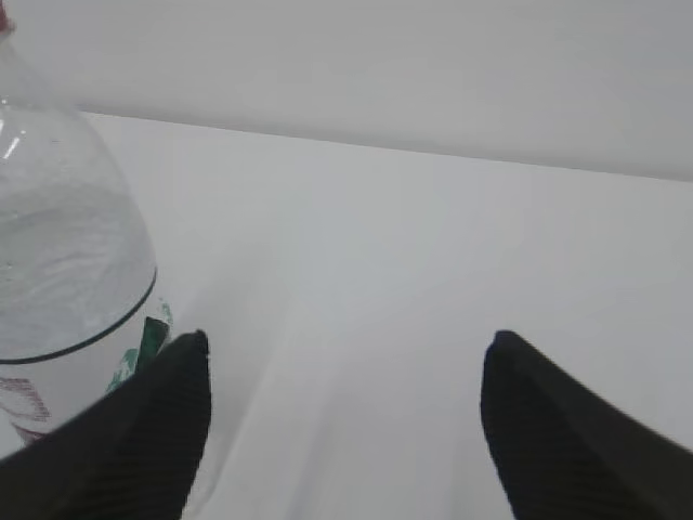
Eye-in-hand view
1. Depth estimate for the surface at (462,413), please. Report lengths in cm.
around 27 cm
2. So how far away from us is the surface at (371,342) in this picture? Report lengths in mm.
around 313 mm
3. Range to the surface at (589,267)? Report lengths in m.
around 0.36 m
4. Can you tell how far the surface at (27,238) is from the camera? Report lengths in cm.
around 14 cm
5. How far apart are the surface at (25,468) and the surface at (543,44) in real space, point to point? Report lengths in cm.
around 44 cm
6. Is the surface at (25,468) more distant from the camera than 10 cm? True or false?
false
